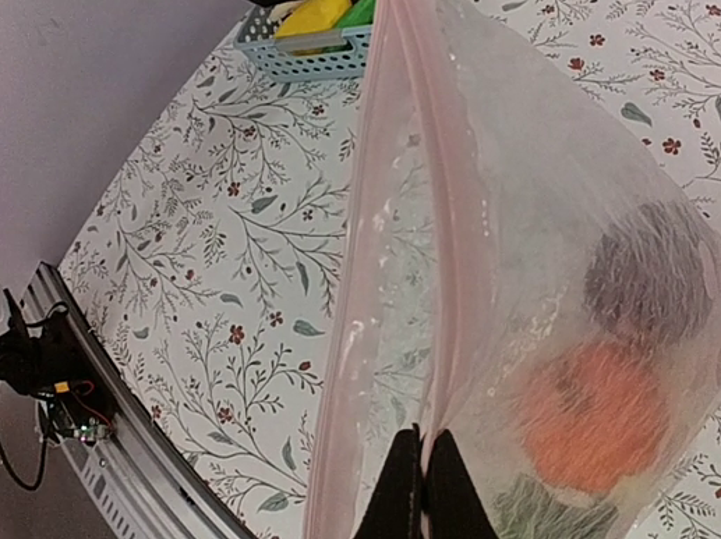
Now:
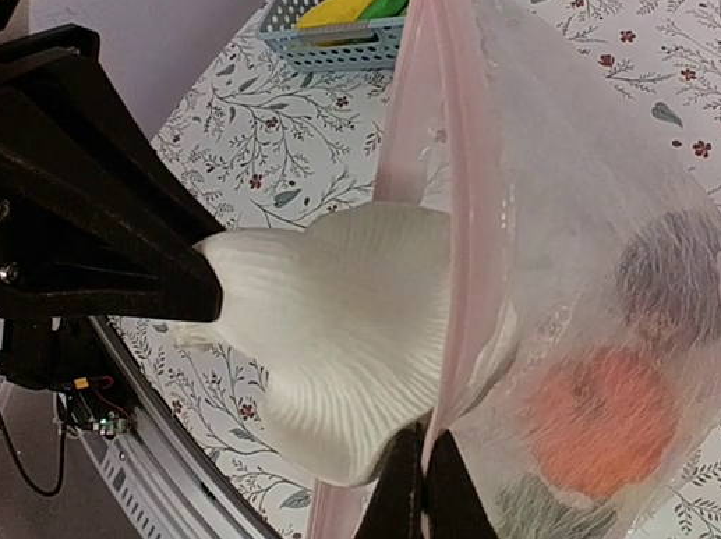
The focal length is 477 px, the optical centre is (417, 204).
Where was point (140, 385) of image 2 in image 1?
[120, 391]
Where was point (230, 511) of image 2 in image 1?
[209, 515]
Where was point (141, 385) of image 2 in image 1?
[121, 391]
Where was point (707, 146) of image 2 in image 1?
[677, 144]
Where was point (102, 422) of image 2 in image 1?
[83, 429]
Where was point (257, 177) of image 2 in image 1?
[235, 185]
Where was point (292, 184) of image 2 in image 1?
[268, 191]
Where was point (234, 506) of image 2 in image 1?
[213, 510]
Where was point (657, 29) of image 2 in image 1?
[626, 33]
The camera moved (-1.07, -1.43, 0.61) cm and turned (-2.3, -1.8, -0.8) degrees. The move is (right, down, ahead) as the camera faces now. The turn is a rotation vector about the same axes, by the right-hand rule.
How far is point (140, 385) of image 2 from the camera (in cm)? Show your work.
Match in image 1: (120, 391)
Lens distortion: too large to triangulate
Depth by eye ≈ 43.2 cm
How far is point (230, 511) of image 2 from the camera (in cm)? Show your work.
Match in image 1: (209, 515)
Lens distortion: too large to triangulate
Depth by eye ≈ 34.5 cm
